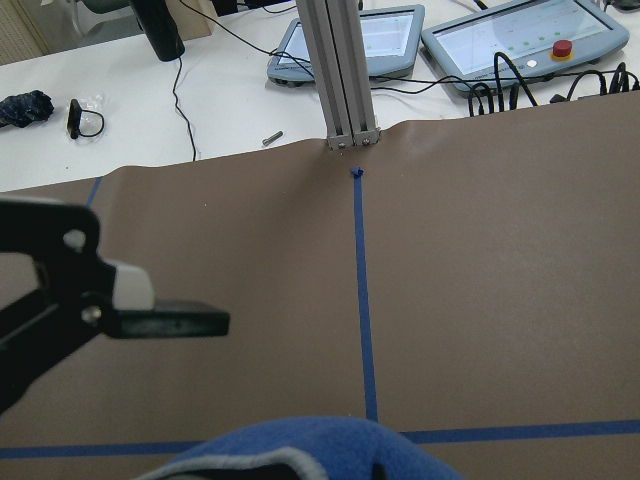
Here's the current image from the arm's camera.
- How big is the depth gap between the spot at pixel column 395, row 147 and the spot at pixel column 558, row 414?
- Around 9.2 inches.
- How big is the depth gap between the spot at pixel column 158, row 230 and the spot at pixel column 120, row 269?
- Around 15.4 inches.
- How big is the depth gap between the spot at pixel column 5, row 107 and the spot at pixel column 319, row 412?
- Around 24.6 inches.
- Depth estimate for the spot at pixel column 372, row 265, please.
- Around 19.9 inches.
- How far are the spot at pixel column 5, row 107 and the spot at pixel column 319, row 412 from each other?
- Around 41.4 inches.
